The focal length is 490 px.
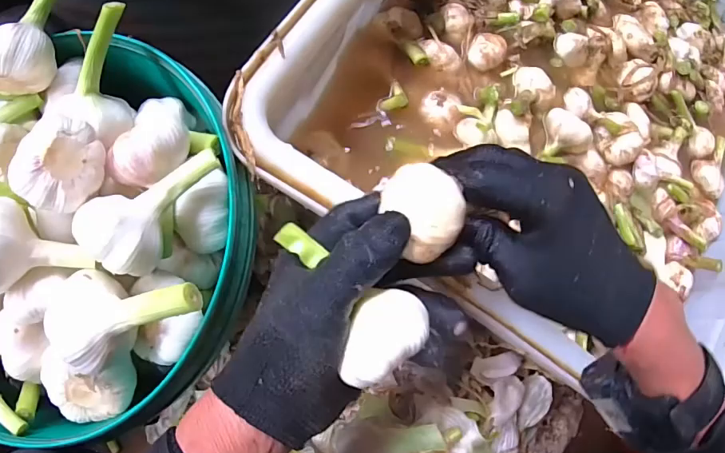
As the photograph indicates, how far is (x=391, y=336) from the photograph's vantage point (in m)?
0.216

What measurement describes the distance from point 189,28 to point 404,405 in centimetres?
47.7

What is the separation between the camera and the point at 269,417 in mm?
203

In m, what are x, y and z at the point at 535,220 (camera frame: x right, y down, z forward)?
(0.084, -0.006, 0.230)

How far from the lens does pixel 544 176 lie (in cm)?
22.6

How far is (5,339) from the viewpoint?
271 mm

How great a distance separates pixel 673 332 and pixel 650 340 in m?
0.015

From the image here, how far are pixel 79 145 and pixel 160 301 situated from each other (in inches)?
4.24

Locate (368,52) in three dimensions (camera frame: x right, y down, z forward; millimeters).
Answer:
(8, -175, 469)

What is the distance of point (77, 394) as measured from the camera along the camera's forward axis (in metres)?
0.277

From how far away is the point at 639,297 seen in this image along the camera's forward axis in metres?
0.218

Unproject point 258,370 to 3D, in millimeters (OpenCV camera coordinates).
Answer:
(-45, 62, 203)

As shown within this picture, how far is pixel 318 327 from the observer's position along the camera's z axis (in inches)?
7.99

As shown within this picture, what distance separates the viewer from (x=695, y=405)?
201 millimetres

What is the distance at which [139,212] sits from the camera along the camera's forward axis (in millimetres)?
261

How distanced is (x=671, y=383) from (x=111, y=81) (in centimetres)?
41.9

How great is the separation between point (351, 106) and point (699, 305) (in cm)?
41.7
